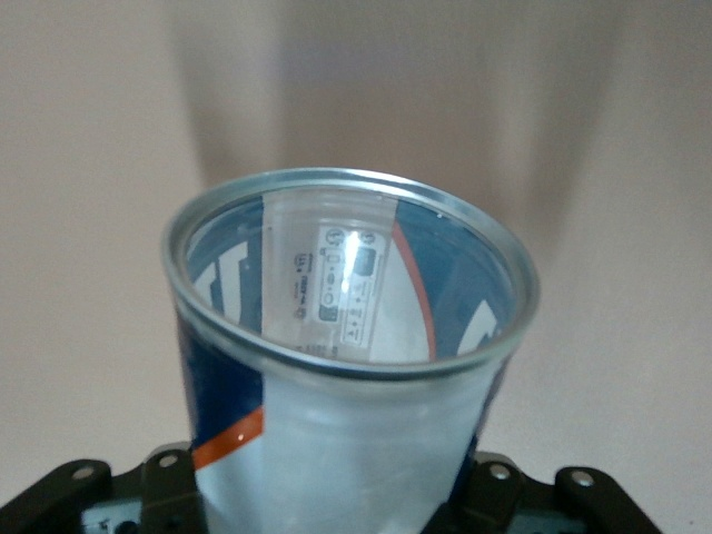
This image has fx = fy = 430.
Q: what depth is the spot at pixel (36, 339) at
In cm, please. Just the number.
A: 23.0
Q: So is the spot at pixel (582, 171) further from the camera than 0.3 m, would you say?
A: no
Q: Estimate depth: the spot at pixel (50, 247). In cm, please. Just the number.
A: 20.1
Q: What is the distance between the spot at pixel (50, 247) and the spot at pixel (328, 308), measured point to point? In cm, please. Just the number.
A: 14.1
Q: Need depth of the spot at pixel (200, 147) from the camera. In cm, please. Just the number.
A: 17.0
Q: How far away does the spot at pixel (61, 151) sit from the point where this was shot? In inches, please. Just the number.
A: 7.0
